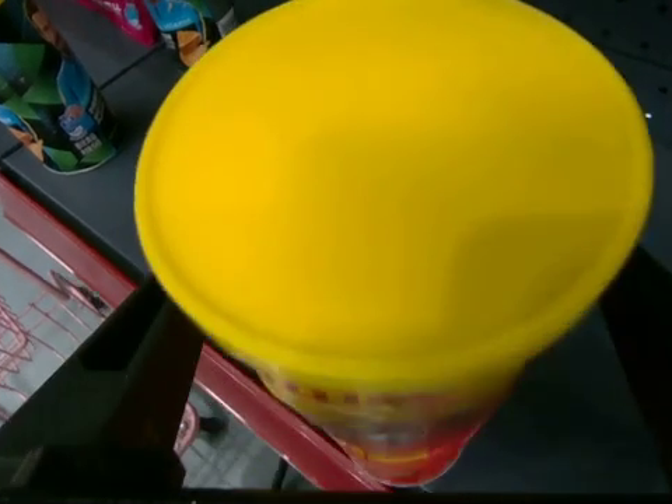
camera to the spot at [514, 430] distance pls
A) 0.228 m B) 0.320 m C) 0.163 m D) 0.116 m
A
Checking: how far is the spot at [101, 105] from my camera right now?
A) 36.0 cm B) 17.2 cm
A
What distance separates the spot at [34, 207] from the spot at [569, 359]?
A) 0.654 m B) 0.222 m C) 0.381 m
C
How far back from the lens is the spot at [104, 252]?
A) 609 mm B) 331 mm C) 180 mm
B
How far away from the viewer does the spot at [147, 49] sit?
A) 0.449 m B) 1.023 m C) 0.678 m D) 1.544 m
A
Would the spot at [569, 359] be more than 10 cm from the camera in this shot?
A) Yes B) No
A
